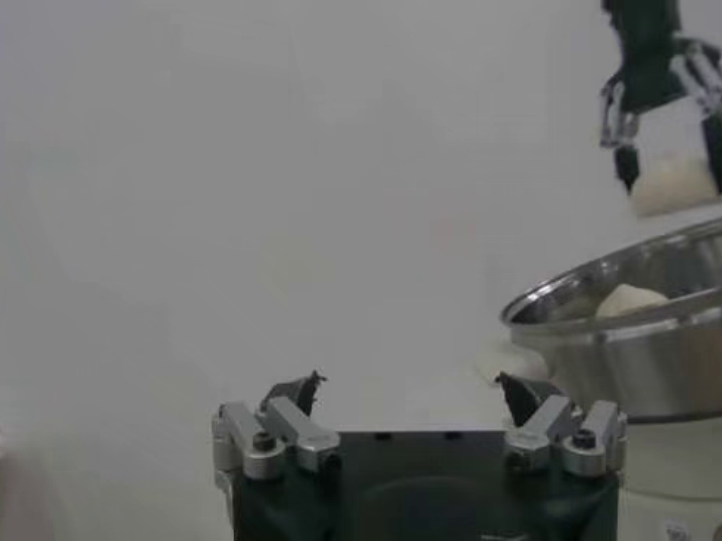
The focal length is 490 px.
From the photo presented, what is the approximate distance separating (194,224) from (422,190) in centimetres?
32.1

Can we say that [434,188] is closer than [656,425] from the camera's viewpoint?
No

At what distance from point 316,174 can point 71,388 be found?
43.8cm

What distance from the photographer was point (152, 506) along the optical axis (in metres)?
0.671

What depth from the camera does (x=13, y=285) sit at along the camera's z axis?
2.141 ft

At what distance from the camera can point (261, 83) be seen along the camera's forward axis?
67.9 cm

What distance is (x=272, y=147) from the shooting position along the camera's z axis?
2.229 feet

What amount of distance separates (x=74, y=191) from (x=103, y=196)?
0.038 m

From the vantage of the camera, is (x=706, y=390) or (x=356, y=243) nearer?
(x=706, y=390)

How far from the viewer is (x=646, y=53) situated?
1.255 feet

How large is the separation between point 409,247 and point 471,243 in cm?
9.2

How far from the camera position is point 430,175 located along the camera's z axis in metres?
0.697

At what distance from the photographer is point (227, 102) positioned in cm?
67.5

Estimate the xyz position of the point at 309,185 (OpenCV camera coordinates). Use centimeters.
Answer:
(-7.1, -11.8, 68.3)

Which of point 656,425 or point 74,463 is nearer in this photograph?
point 656,425

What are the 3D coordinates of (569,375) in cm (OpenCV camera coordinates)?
(14.7, 7.4, 33.2)

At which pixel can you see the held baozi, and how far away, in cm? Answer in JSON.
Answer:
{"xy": [672, 180], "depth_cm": 36.6}

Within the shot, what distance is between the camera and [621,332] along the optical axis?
0.295 meters
